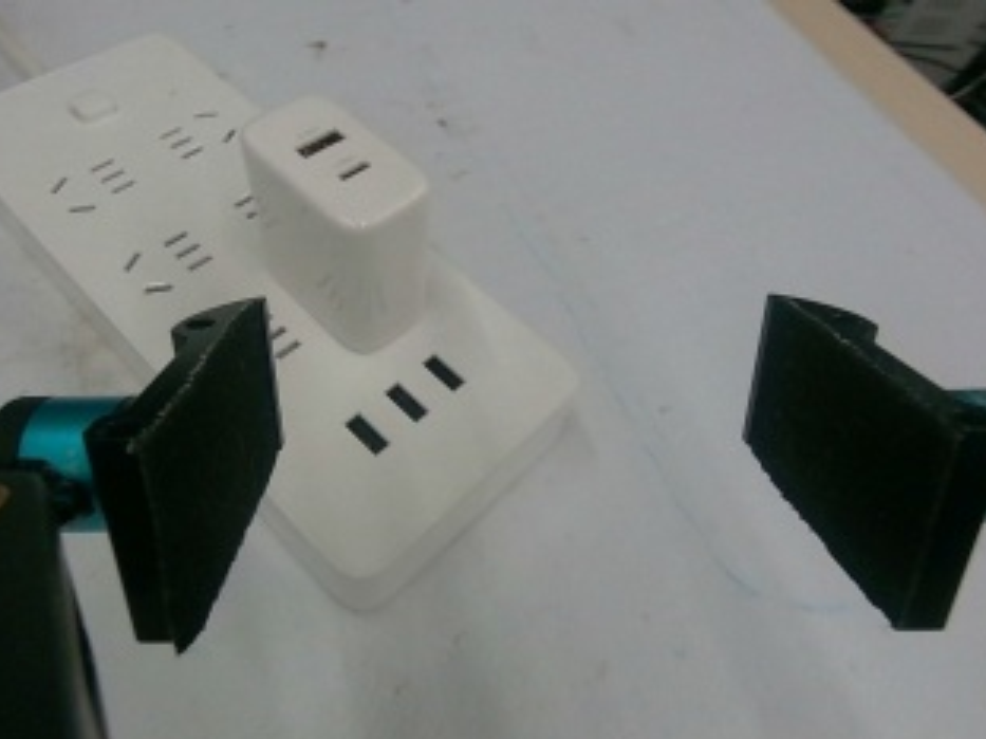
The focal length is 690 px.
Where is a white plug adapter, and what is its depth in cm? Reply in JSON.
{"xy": [340, 191], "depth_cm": 15.7}
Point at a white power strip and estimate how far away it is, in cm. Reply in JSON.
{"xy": [103, 147], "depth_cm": 22.5}
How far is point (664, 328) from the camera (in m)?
0.24
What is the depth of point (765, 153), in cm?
30.2
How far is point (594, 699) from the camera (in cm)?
17.7
